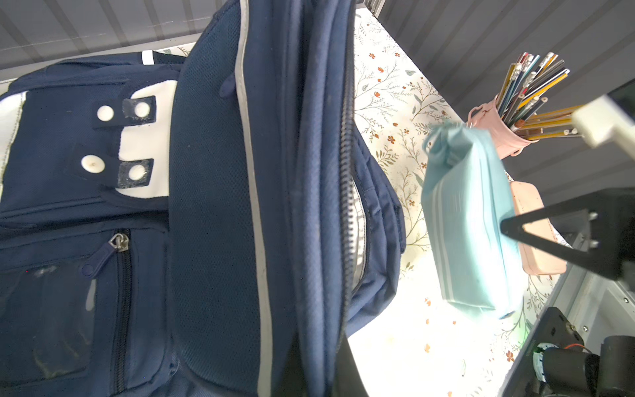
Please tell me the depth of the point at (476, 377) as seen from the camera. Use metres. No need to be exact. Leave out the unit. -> 0.32
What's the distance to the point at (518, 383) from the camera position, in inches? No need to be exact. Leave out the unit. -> 13
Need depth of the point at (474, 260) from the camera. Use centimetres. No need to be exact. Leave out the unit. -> 22
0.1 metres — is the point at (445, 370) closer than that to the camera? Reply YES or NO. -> NO
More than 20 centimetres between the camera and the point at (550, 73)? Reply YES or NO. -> YES
